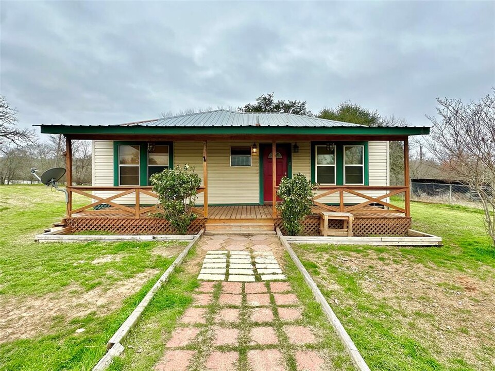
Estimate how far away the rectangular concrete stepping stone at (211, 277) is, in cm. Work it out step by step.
Edges: (197, 276), (225, 277)
Physical size: about 38.8 cm
Apparent size = sqrt((225 - 197)^2 + (277 - 276)^2) = 28 px
Focal length: about 230 px
Distance from the camera = focal length * physical size / apparent size = 230 * 38.8 / 28 = 318.7 cm
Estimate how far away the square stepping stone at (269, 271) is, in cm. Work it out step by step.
Edges: (257, 271), (282, 271)
Physical size: about 37.7 cm
Apparent size = 282 - 257 = 25 px
Distance from the camera = focal length * physical size / apparent size = 230 * 37.7 / 25 = 346.8 cm
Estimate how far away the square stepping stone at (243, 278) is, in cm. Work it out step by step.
Edges: (227, 278), (255, 279)
Physical size: about 38.9 cm
Apparent size = sqrt((255 - 227)^2 + (279 - 278)^2) = 28 px
Distance from the camera = focal length * physical size / apparent size = 230 * 38.9 / 28 = 319.5 cm
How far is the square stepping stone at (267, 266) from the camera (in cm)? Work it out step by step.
Edges: (255, 265), (279, 266)
Physical size: about 38.9 cm
Apparent size = sqrt((279 - 255)^2 + (266 - 265)^2) = 24 px
Distance from the camera = focal length * physical size / apparent size = 230 * 38.9 / 24 = 372.8 cm
